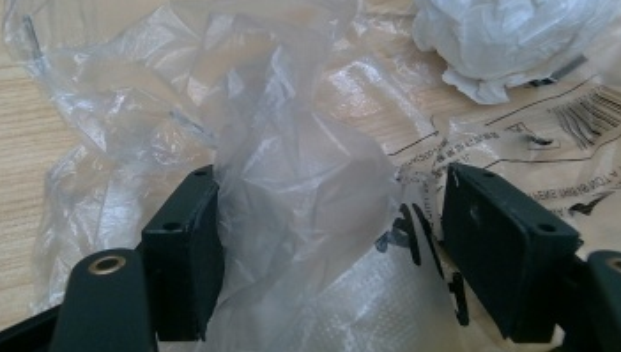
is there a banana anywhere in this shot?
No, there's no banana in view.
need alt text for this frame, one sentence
Black gripper jaws on either side of crumpled clear plastic, with printed plastic and a white wad on a light wood surface.
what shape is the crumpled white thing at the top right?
It's a roughly rounded, lumpy wad.
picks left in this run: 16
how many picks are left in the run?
16 picks
Checking: how far is the printed flat bag at (561, 135) from my camera right now (centimeters)?
11
Estimate the distance that separates the crumpled white wad at (515, 18) and the printed flat bag at (561, 135). I need it in centimeters.
4
